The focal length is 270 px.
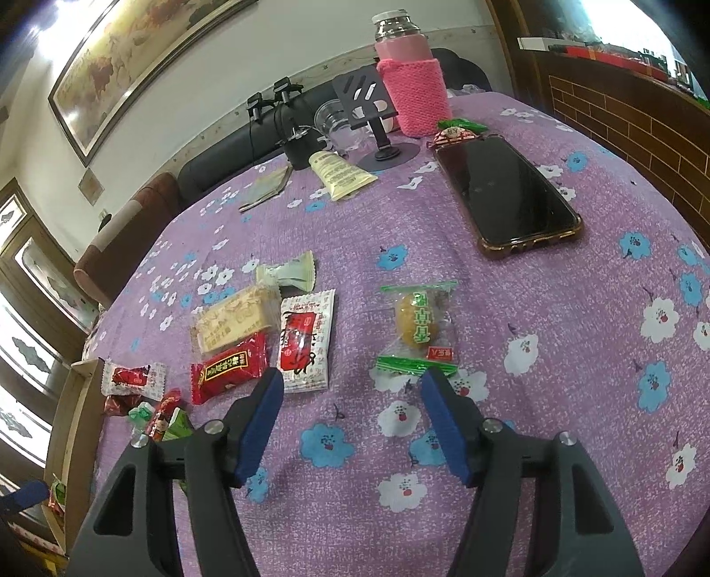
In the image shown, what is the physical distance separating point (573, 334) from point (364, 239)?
16.0cm

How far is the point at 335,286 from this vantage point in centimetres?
18.9

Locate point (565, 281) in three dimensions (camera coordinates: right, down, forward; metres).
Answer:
(0.116, -0.010, 0.116)

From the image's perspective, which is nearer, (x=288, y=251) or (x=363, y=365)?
(x=363, y=365)

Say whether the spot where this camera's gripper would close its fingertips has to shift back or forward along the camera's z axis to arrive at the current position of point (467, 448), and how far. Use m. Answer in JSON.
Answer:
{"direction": "back", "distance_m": 0.060}

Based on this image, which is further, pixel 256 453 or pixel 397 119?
pixel 397 119

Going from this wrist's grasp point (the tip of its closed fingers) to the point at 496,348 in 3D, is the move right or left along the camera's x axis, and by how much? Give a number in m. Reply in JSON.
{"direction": "right", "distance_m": 0.068}

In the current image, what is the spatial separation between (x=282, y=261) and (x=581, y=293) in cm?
23.0

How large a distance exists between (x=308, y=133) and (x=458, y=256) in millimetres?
354

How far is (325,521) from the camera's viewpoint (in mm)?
95

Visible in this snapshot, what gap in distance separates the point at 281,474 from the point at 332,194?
0.840ft

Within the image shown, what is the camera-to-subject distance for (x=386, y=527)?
3.35 inches

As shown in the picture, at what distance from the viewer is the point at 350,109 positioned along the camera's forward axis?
26.8cm

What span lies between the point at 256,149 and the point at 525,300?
58.51 inches

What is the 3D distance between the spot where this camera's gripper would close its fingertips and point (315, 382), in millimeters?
25

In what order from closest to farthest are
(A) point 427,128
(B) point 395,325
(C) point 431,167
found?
1. (B) point 395,325
2. (C) point 431,167
3. (A) point 427,128

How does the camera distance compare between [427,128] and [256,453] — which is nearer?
[256,453]

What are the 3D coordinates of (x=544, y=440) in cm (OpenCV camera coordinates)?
(6.5, 4.8, 6.7)

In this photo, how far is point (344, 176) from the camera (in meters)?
0.279

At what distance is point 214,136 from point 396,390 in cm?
187.7

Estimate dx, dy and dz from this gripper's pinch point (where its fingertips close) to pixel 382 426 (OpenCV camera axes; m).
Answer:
(0.012, 0.022, -0.012)

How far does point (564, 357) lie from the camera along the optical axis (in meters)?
0.096

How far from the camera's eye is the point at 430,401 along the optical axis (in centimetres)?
10.5

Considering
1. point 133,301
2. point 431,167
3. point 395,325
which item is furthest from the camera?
point 133,301

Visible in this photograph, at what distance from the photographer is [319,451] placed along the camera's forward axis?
0.120 m

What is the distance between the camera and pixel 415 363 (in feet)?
0.418

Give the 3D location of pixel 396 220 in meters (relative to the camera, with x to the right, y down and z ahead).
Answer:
(0.034, -0.063, 0.209)
